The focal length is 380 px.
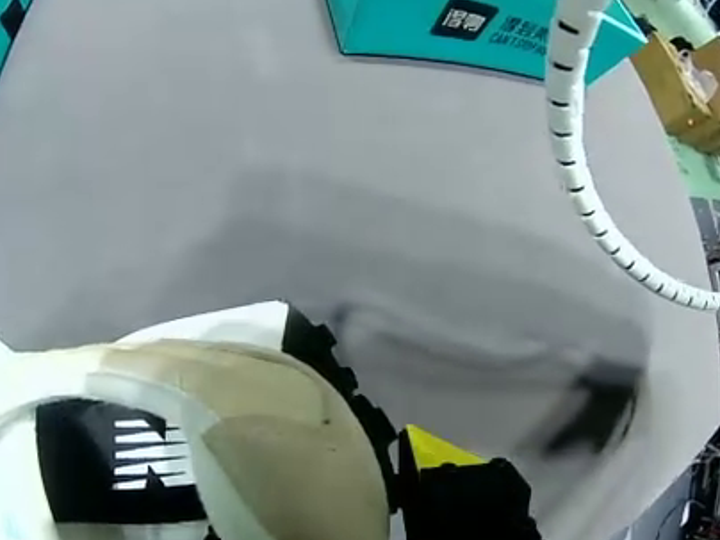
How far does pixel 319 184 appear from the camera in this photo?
11.99 inches

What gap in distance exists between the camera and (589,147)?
0.415 meters

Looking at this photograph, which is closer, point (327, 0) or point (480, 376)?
point (480, 376)

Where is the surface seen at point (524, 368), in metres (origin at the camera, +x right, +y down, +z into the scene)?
(0.153, 0.090, 0.319)

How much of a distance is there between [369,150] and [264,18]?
0.641ft

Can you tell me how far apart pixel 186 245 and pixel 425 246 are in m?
0.194

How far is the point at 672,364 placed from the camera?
0.389 meters

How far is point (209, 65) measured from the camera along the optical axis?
301mm

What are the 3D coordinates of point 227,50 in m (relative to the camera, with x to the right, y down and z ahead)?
(-0.130, -0.215, 0.309)

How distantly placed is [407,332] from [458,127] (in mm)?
213

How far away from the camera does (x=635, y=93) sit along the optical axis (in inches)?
20.08

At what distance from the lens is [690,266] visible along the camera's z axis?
457 millimetres

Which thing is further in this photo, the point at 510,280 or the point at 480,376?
the point at 510,280

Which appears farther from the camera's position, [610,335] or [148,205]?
[610,335]

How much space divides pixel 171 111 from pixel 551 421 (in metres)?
0.458

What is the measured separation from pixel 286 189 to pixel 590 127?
0.421m

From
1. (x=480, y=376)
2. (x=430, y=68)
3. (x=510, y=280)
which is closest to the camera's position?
(x=480, y=376)

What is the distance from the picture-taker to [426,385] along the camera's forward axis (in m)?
0.292

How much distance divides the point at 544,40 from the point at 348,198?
29.4 cm

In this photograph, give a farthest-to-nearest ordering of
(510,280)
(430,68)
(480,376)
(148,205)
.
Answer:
(430,68) → (510,280) → (480,376) → (148,205)

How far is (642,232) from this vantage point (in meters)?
0.417

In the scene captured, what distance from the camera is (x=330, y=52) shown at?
0.337 m

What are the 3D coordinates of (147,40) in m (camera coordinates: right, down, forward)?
(-0.218, -0.239, 0.289)
